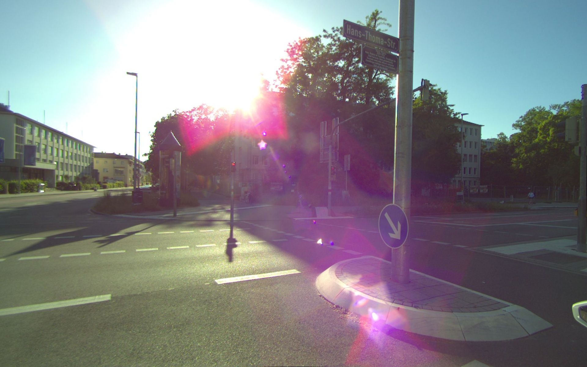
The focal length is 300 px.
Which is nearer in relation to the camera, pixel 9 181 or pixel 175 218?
pixel 175 218

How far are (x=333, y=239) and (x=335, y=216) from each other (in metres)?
8.97

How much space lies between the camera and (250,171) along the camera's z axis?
186 feet

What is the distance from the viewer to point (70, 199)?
29202mm

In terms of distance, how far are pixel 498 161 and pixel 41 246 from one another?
83.6 meters

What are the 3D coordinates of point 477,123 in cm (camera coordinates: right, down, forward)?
(4689, -1547, 7780)

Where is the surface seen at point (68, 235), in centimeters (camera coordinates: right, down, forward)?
(-698, 146, 923)

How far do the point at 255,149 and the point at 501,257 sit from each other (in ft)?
171

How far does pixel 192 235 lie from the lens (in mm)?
9280

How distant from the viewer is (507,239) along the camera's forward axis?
8.52m

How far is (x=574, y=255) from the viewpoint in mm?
6709

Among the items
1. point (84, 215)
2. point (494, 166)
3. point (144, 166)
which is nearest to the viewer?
point (84, 215)

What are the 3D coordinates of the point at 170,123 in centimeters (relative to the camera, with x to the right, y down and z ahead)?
(-1594, -757, 3823)

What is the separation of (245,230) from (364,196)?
17.2 meters

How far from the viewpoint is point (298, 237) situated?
9.13 meters

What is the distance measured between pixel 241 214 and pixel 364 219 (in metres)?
6.97

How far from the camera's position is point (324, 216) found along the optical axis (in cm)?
1723

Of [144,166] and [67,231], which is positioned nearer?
[67,231]

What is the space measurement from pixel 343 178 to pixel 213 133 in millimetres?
50153

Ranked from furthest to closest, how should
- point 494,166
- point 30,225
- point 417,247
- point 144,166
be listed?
point 494,166 > point 144,166 > point 30,225 > point 417,247

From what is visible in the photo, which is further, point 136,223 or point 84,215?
point 84,215

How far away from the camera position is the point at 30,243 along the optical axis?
7677 mm

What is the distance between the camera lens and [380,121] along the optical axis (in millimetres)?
31275
